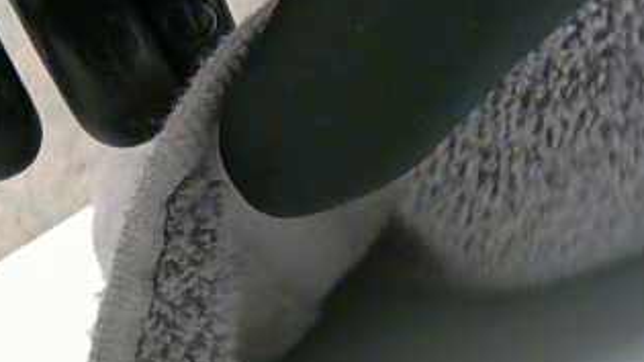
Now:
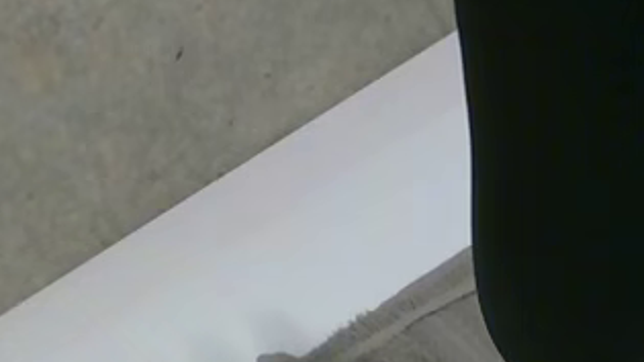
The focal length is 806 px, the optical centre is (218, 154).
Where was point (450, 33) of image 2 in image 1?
hidden
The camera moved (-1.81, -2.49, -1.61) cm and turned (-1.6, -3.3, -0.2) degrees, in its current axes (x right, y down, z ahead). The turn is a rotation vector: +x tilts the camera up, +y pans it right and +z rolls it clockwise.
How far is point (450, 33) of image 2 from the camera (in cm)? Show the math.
Same point in image 1: hidden, so can't triangulate
Estimated depth ~ 65.8 cm
